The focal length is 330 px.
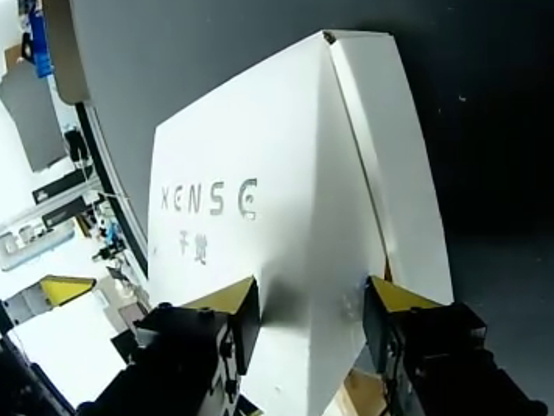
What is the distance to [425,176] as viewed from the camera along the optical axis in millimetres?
125

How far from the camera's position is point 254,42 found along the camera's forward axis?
0.175 m

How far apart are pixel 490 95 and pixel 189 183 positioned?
0.150 m

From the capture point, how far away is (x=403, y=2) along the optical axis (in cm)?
10.2

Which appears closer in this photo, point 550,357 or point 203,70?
point 550,357

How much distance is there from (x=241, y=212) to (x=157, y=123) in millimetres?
265

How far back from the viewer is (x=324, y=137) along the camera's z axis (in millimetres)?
104

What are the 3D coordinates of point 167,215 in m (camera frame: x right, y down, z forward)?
(-0.070, 0.006, 0.202)

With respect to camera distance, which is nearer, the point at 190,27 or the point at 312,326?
the point at 312,326

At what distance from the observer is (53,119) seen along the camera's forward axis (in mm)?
2265

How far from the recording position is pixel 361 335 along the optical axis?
117 mm

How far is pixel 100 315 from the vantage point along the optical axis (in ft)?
9.493

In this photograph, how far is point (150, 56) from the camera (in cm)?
29.9

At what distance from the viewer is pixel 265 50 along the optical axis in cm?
17.2

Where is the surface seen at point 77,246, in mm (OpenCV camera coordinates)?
(-1968, 436, 2782)

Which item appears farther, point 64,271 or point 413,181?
point 64,271

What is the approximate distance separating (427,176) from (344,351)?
0.255 feet

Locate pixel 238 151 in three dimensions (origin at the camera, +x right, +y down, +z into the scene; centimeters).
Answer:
(-1.6, -2.3, 13.5)

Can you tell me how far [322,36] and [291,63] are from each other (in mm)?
15

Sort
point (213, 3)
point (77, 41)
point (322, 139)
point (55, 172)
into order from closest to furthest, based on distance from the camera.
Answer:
1. point (322, 139)
2. point (213, 3)
3. point (77, 41)
4. point (55, 172)

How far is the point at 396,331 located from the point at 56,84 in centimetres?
179.7

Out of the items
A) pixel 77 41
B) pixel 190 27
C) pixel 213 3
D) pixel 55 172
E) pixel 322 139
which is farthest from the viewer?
pixel 55 172

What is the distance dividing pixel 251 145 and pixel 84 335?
361.8 centimetres
